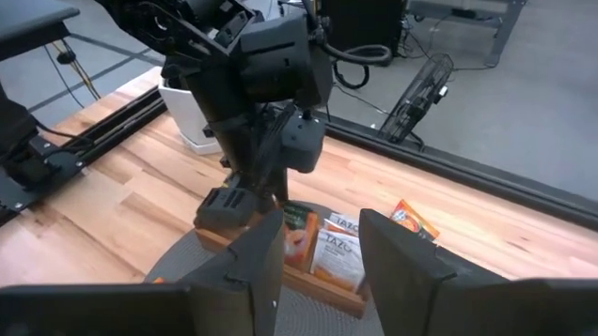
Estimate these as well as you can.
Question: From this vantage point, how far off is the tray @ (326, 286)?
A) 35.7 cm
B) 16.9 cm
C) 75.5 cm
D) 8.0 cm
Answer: A)

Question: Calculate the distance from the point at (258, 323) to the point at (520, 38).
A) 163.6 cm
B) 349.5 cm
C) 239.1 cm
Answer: B)

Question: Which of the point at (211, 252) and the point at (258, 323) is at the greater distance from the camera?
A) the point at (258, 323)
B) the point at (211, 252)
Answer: B)

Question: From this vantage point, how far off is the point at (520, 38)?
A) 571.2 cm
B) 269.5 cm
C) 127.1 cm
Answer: B)

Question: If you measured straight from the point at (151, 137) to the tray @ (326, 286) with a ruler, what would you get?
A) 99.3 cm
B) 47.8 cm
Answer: B)

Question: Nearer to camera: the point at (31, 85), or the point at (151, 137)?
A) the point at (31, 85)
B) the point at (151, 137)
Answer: B)

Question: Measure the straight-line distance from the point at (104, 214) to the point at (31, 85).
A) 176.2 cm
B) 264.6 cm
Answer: B)

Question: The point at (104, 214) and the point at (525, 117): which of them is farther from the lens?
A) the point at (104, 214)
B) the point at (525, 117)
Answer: B)

